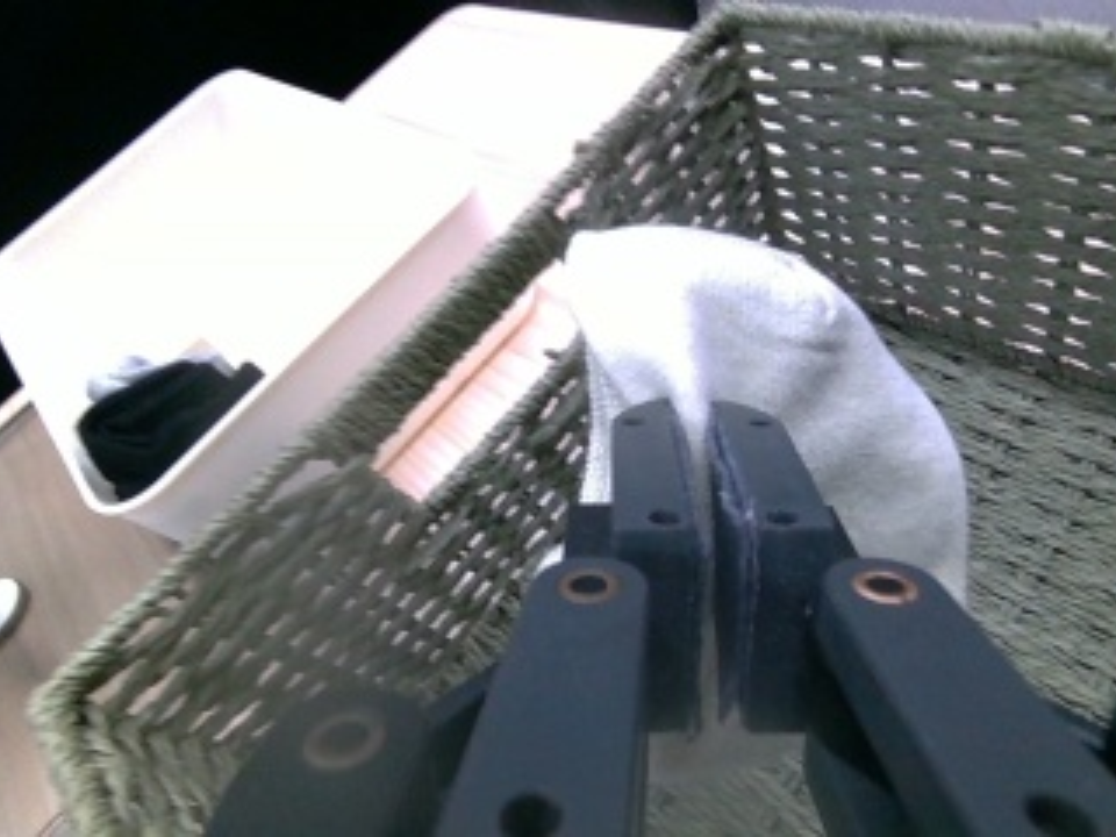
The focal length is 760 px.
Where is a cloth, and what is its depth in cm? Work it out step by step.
Pixel: (155, 416)
Edge pixels: (97, 465), (214, 365)
Size in pixels = √((214 − 97)² + (465 − 365)²) = 154 px
Physical size ≈ 5.4 cm
Distance = focal length × physical size / size in pixels = 760 × 5.4 / 154 = 26.6 cm
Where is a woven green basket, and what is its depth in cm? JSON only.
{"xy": [1072, 193], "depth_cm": 19.8}
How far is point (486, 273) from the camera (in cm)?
20.2
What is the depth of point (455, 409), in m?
0.34
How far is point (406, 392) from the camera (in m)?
0.20
